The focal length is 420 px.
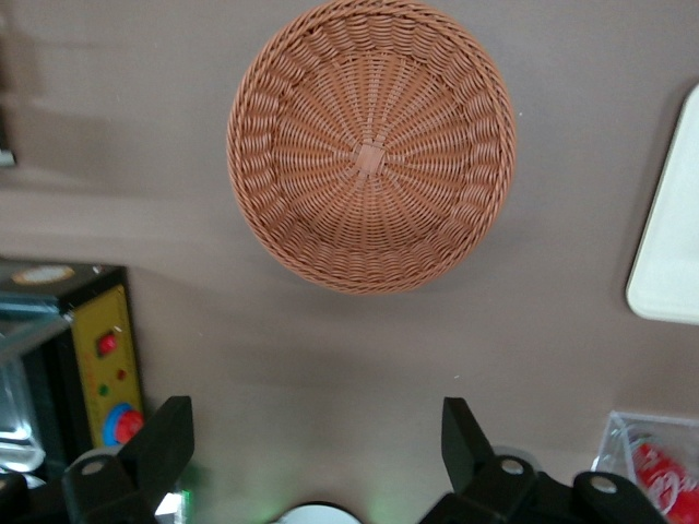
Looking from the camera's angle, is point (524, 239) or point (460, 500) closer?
point (460, 500)

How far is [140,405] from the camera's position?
0.606m

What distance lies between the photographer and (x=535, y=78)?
0.438 m

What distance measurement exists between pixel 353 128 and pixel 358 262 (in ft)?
0.491

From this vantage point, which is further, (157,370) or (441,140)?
(157,370)

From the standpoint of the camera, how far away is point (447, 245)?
1.519 feet

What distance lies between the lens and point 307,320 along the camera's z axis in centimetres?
55.2

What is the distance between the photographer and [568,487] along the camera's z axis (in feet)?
0.339

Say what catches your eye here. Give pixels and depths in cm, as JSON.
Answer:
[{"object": "tray", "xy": [667, 262], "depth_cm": 47.6}, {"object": "basket", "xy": [370, 141], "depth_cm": 46.4}, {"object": "black button box", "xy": [98, 370], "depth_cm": 50.1}]

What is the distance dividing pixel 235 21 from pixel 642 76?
16.84 inches

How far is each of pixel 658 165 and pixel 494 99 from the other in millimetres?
204

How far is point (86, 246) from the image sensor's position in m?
0.553

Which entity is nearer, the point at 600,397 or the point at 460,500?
the point at 460,500

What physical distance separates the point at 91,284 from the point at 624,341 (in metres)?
0.639

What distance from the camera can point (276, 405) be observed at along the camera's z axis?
597 mm

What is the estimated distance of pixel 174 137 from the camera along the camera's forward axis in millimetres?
498

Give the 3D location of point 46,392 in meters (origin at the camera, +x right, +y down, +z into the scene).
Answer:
(-0.325, 0.132, 0.447)

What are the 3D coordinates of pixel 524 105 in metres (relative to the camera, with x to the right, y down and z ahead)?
(0.183, -0.172, 0.447)
